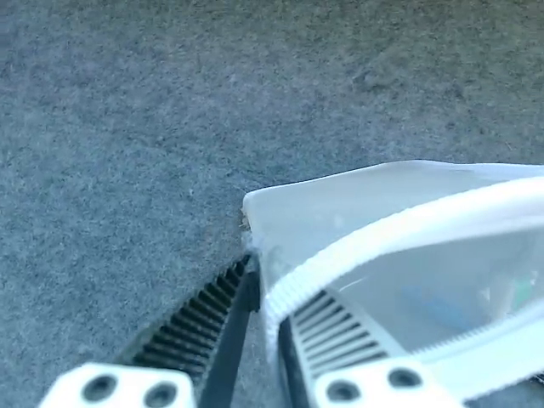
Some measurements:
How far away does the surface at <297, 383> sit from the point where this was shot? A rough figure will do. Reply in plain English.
Roughly 88 mm.
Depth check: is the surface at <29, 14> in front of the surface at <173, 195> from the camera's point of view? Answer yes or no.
no
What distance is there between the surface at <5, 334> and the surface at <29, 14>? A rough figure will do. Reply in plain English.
About 327 mm apart.
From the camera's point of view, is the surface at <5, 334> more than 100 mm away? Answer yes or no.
yes
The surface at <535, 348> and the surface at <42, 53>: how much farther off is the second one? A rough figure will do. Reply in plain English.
It's 279 mm farther away.
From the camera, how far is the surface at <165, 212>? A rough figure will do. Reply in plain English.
315 mm.
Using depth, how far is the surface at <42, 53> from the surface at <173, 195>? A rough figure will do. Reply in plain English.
Roughly 219 mm.
